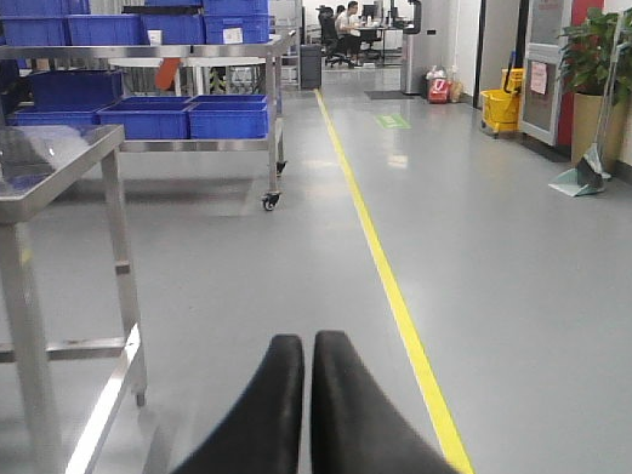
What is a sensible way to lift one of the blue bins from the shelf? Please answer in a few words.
Grip both sides and keep it level.
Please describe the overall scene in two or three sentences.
The photo shows an indoor workspace with a smooth grey floor and a yellow line running along it. Metal tables and shelving holding blue bins stand on the left, while a potted plant and a yellow cleaning cart are on the right. People and office chairs are visible in the background.
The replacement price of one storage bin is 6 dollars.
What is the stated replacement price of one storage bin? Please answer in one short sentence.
The stated replacement price is 6 dollars.
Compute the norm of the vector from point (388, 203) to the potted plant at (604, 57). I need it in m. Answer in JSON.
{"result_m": 1.52}
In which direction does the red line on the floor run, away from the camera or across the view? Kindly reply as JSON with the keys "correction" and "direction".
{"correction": "The line on the floor is yellow, not red.", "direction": "away from the camera"}
